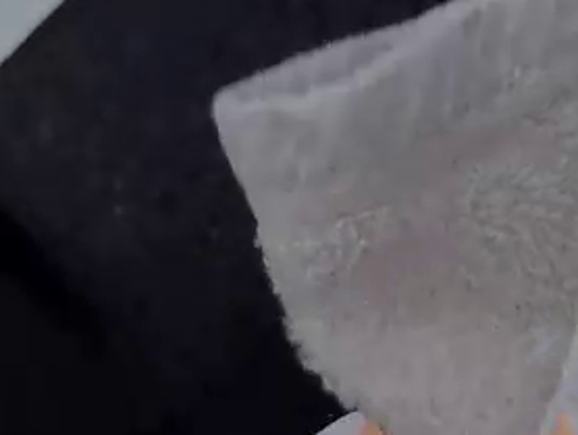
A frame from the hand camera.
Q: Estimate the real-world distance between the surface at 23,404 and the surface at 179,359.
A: 7.0 centimetres
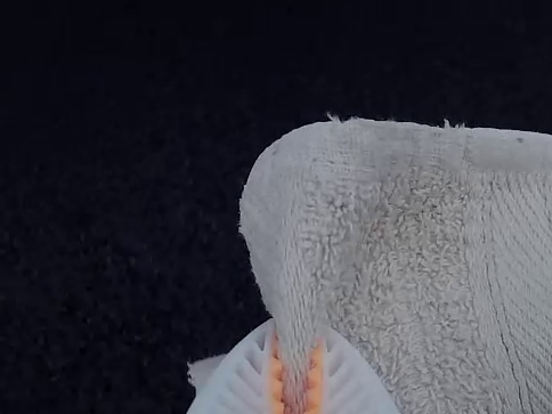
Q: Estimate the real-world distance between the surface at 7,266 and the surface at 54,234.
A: 2.3 centimetres
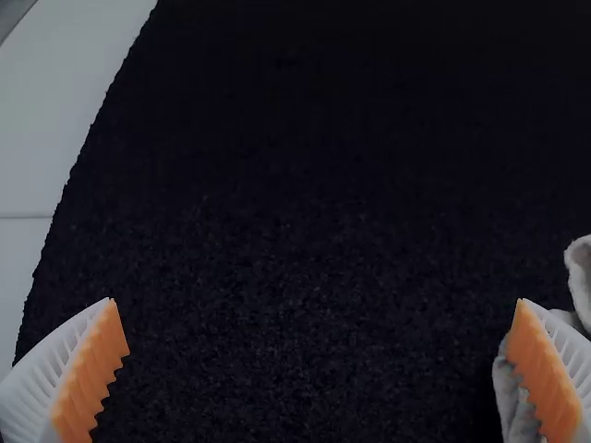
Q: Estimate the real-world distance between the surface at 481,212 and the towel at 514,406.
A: 11.3 centimetres
